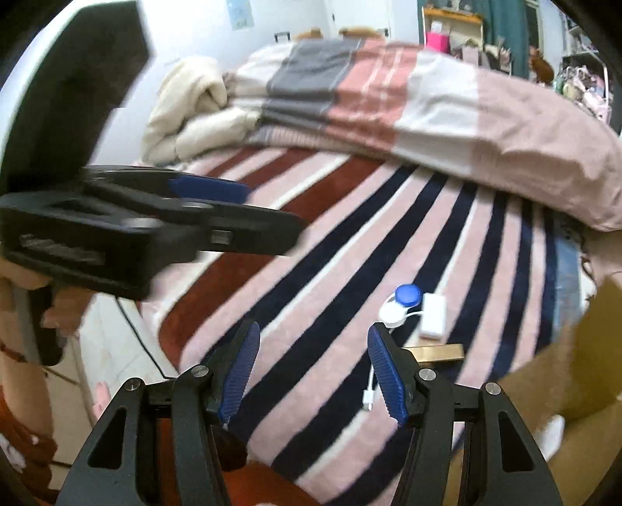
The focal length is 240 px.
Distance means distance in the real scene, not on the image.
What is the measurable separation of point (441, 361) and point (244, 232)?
0.22 m

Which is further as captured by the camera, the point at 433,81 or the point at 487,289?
the point at 433,81

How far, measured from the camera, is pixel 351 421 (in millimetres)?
191

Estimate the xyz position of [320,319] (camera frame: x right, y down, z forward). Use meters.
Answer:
(0.012, 0.061, 0.267)

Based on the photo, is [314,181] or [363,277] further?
[314,181]

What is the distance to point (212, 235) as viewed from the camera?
0.09 metres

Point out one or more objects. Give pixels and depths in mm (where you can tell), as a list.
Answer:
- cable (371, 391)
- white charger block (434, 315): 237 mm
- cream blanket (186, 113): 544 mm

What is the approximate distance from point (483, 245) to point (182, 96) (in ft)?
2.63

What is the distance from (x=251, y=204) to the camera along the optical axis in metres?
0.41

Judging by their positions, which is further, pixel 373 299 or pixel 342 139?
pixel 342 139

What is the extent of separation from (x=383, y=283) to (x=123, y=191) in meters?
0.27

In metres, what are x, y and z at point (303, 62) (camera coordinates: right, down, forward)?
(-0.016, -0.542, 0.470)

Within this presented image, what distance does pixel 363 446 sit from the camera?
0.566 feet

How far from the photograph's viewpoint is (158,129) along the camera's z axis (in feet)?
1.75

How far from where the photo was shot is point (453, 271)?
0.28m

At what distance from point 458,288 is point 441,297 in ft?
0.13

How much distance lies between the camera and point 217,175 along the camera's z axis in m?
0.51

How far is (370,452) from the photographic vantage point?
6.58 inches
